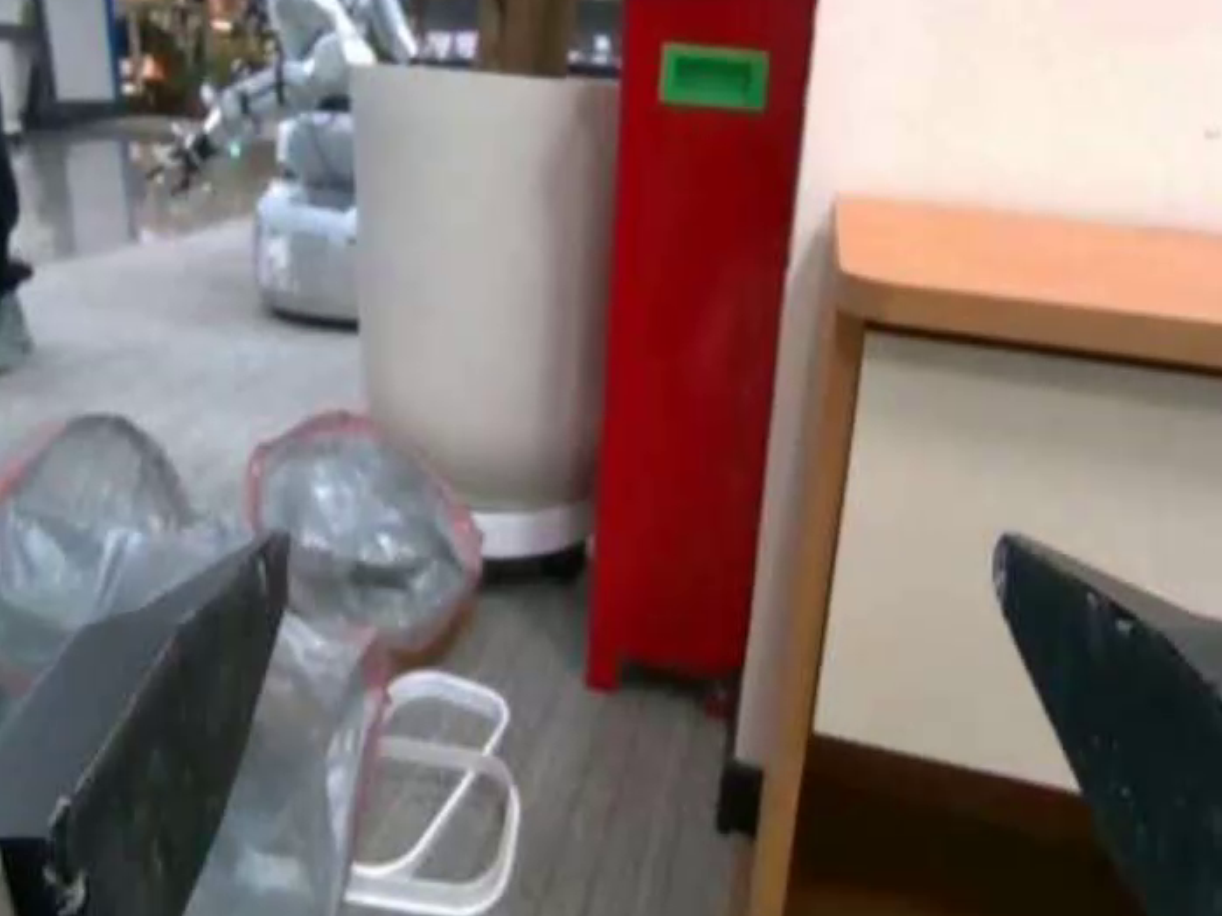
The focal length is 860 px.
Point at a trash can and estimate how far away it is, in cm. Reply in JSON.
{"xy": [719, 13], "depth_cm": 75.7}
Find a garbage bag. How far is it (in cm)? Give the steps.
Pixel: (387, 546)
Endpoints: (266, 444), (446, 625)
Apparent size = √((446 - 266)² + (625 - 444)²) = 255 px
Actual size ≈ 28.2 cm
Depth = focal length × actual size / apparent size = 860 × 28.2 / 255 = 95.1 cm
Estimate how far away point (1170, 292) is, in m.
0.352
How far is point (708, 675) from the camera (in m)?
0.959
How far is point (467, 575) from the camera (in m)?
0.925
